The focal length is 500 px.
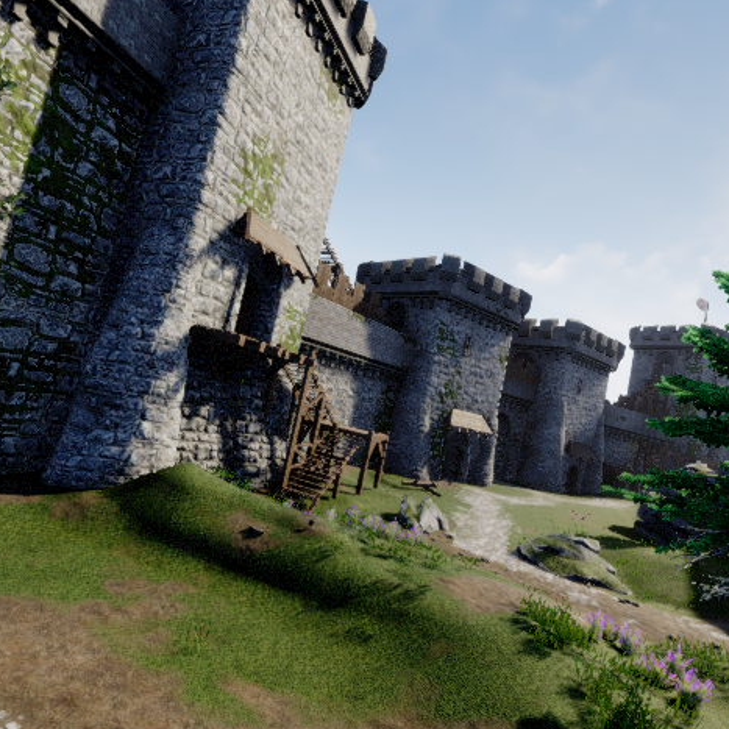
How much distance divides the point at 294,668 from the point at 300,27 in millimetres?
22213

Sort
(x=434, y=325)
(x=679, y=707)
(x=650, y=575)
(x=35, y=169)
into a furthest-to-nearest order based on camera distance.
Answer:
(x=434, y=325)
(x=650, y=575)
(x=35, y=169)
(x=679, y=707)

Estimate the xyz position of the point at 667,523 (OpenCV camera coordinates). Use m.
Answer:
(19.68, 10.32, 33.83)

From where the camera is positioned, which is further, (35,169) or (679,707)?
(35,169)

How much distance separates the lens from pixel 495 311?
42.2 meters

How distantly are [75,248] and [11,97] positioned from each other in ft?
14.6

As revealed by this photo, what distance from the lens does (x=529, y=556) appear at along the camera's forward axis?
70.9 ft

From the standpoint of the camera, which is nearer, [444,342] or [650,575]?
[650,575]

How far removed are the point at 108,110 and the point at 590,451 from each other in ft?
178

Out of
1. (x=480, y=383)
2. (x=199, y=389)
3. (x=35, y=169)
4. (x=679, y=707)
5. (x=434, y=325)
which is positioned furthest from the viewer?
(x=480, y=383)

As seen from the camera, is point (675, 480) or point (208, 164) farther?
point (208, 164)

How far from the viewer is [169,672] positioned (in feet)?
27.7

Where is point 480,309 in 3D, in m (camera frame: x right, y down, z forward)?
(9.36, -4.53, 41.09)

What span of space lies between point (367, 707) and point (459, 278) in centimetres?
3349

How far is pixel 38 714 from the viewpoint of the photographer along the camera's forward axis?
6.57 meters

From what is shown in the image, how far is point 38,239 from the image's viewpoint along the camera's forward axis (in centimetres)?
1445

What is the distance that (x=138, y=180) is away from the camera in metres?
17.1

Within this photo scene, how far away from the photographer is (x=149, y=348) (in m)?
15.5

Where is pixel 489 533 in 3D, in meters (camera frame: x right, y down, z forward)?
(6.12, 8.29, 25.30)

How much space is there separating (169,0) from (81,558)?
61.7 feet

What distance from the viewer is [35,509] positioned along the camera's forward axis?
1320 centimetres

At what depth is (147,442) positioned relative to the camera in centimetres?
1551

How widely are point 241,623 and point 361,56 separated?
25244 millimetres
